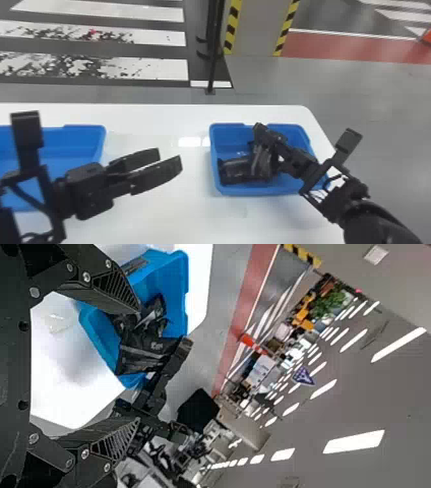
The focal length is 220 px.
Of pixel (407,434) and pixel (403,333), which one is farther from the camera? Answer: pixel (403,333)
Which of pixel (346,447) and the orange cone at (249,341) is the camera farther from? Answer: the orange cone at (249,341)
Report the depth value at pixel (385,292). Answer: roughly 2.0 m
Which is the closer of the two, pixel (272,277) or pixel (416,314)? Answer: pixel (416,314)
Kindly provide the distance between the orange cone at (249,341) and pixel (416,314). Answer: roughly 3.4 m
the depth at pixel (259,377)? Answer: roughly 8.9 m
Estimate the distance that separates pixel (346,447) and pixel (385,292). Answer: roughly 2.3 m
